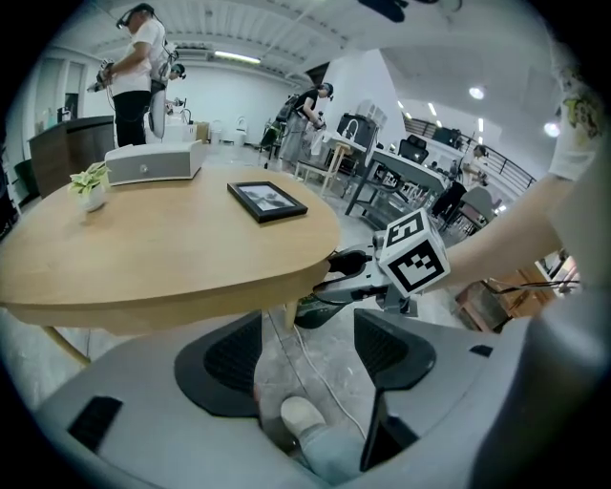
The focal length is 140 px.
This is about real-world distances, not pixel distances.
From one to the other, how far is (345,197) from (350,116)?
1.42 meters

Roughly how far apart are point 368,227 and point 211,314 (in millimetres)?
1652

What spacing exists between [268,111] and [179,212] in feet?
18.89

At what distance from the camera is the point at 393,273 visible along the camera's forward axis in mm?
146

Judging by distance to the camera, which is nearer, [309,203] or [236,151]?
[309,203]

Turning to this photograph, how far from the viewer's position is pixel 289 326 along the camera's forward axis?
496mm

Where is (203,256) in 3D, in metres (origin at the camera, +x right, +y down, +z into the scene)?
(-0.121, 0.016, 0.144)

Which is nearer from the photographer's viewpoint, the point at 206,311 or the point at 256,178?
the point at 206,311

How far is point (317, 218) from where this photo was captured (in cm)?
29.8

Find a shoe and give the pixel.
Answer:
(304, 415)

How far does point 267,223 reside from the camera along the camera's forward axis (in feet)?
0.76

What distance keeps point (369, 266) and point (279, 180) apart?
0.37 meters

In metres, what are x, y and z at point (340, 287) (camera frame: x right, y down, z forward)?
(0.045, 0.065, 0.202)

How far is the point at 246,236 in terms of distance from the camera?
19.2 cm

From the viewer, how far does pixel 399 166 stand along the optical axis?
1.04 m

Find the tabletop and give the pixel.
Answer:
[173,249]

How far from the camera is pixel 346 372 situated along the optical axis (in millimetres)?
428

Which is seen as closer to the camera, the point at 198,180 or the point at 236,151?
the point at 198,180

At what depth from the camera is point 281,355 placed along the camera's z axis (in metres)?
0.43
